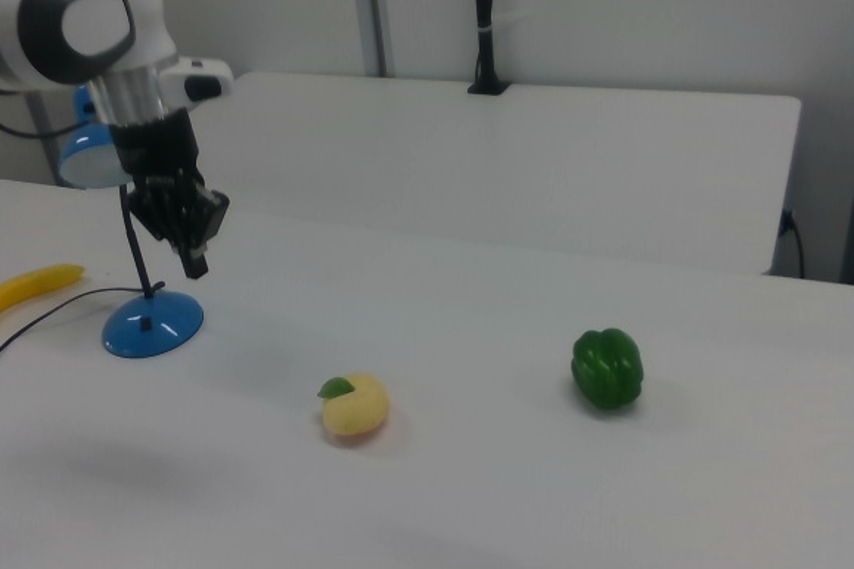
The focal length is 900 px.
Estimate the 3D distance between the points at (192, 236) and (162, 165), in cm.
8.2
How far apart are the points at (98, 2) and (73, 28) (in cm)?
3.4
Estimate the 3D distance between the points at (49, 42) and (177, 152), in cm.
17.5
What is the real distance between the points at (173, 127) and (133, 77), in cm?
6.1
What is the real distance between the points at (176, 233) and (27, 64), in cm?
24.9
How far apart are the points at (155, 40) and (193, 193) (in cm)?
14.7
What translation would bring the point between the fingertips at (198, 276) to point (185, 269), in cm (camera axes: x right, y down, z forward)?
-1.1, -0.8, -1.2
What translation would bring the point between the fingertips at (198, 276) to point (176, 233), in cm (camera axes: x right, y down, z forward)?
-1.6, -4.3, -2.9
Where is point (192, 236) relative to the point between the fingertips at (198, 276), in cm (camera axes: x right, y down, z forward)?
0.4, -4.0, -4.6
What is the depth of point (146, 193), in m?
0.883
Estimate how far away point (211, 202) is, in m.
0.858
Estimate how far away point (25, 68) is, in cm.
70.7
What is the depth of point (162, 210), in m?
0.892
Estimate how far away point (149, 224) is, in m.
0.917
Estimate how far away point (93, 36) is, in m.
0.722
